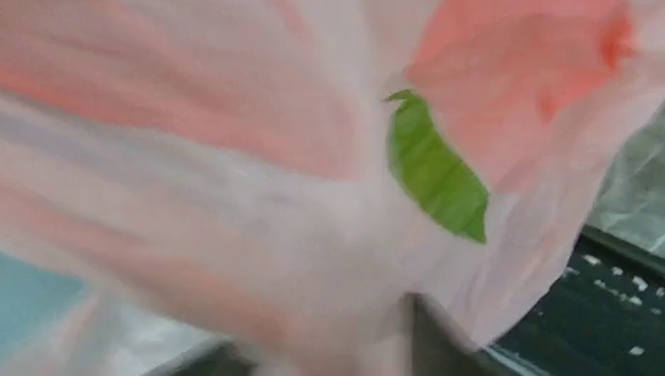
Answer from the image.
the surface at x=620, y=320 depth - 23.5 cm.
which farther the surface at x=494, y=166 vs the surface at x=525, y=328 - The surface at x=525, y=328.
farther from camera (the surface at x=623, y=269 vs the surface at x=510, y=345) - The surface at x=510, y=345.
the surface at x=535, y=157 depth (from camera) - 17.2 cm.
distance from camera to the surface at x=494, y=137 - 16.6 cm.
